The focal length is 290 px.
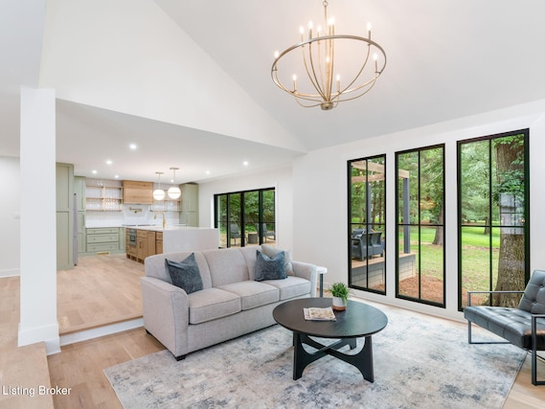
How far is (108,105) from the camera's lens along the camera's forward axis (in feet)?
10.6

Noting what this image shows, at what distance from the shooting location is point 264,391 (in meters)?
2.30

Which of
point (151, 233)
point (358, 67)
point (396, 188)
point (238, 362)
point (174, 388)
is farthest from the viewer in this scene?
point (151, 233)

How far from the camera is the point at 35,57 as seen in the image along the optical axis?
2233 millimetres

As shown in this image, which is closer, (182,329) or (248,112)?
(182,329)

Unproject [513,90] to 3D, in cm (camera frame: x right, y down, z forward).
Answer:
(260, -123, 317)

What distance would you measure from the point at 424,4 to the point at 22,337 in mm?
4832

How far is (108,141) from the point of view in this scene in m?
4.59

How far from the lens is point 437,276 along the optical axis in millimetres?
4035

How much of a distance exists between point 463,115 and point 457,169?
2.20 ft

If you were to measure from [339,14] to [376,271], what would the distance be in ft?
11.8

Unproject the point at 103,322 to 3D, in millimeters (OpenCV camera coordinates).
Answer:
(-1947, 1360, 3358)

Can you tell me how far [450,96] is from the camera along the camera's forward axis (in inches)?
137

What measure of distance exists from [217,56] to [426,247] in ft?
13.0

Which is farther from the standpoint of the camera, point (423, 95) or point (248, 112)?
point (248, 112)

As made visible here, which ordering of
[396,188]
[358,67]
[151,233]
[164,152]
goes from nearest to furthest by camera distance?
[358,67] → [396,188] → [164,152] → [151,233]

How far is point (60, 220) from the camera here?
6326 mm

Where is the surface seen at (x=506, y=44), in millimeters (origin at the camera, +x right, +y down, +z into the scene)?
(2202, -1508, 2770)

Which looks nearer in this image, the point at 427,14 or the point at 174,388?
the point at 174,388

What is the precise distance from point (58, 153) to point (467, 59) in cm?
649

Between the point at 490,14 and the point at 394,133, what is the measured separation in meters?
1.90

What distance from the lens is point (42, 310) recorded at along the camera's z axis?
9.19 feet

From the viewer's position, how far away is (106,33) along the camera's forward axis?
10.7 feet
